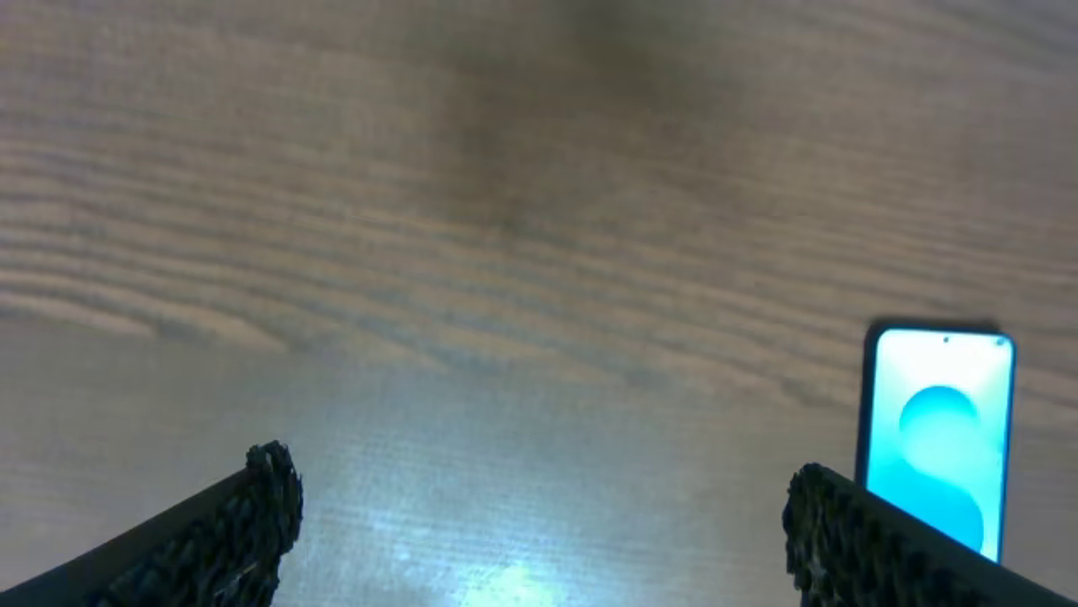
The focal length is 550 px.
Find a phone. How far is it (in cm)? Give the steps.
Pixel: (937, 381)
Edges: (860, 433), (1008, 443)
Size in pixels = √((1008 − 860)² + (443 − 433)²) = 148 px
True size ≈ 7.5 cm
Distance = focal length × true size / size in pixels = 550 × 7.5 / 148 = 27.9 cm
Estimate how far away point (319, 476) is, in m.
0.26
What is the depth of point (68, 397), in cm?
24.9
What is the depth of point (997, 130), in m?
0.28
